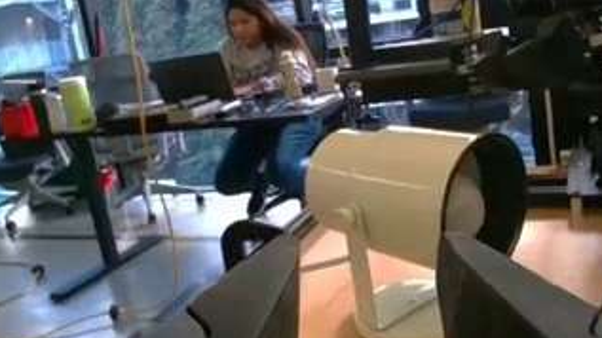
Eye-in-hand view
Need depth of the spot at pixel (185, 272) from the camera.
A) 5.99 metres
B) 12.36 metres
C) 2.90 metres
C
Need depth of the spot at pixel (439, 56) from the camera.
A) 1.11 metres
B) 0.66 metres
A
Need depth of the spot at pixel (88, 158) from the camera.
A) 3.01 metres
B) 1.46 metres
A
